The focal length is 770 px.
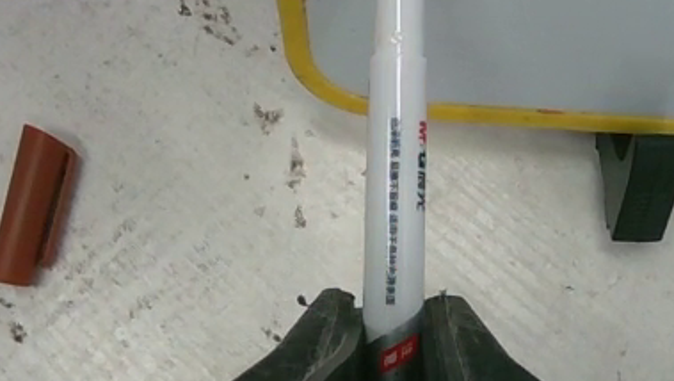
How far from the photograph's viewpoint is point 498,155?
8.19 inches

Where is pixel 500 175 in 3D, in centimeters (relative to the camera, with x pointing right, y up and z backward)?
(4.5, 0.4, -20.7)

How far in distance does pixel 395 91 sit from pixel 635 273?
106mm

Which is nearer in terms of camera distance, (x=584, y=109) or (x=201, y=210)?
(x=584, y=109)

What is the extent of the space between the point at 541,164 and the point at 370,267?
95 millimetres

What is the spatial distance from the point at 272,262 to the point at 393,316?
8.8 cm

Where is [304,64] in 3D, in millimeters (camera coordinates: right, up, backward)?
(-7, 29, -182)

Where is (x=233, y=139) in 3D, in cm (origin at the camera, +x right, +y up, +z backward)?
(-2.8, 1.4, -21.7)

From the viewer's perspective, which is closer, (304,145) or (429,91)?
(429,91)

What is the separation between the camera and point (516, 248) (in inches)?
8.00

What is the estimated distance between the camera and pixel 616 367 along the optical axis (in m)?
0.20

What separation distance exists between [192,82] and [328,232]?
2.24 inches

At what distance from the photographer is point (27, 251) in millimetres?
210

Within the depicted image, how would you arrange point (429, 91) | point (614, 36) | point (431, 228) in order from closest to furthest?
point (614, 36), point (429, 91), point (431, 228)

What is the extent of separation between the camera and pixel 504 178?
20.7 centimetres

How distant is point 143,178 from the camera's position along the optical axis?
0.714ft

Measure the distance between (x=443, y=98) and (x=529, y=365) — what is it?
0.240 ft

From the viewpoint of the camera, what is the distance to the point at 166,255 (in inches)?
8.39

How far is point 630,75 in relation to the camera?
173 mm

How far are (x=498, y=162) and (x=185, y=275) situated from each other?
0.09 meters

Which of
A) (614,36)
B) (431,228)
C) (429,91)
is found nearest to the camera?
(614,36)

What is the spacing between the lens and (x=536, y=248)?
203 mm

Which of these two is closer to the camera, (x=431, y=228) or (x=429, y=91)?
(x=429, y=91)
